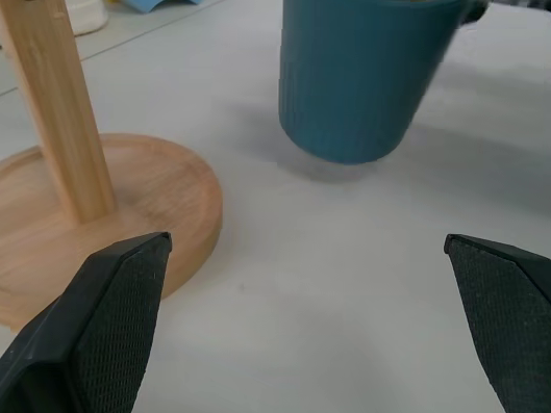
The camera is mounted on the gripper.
Query: In this picture, how far from the camera is the point at (473,260)? Answer in a sentence.
Result: The photo places the point at (473,260) at a depth of 9.0 centimetres.
Query: I need to know if the point at (119,166) is closer than 46 centimetres to the camera.
Result: Yes.
Query: how far apart the point at (473,260) and the point at (302,286)
Answer in a sentence.
Result: The distance of the point at (473,260) from the point at (302,286) is about 10.1 centimetres.
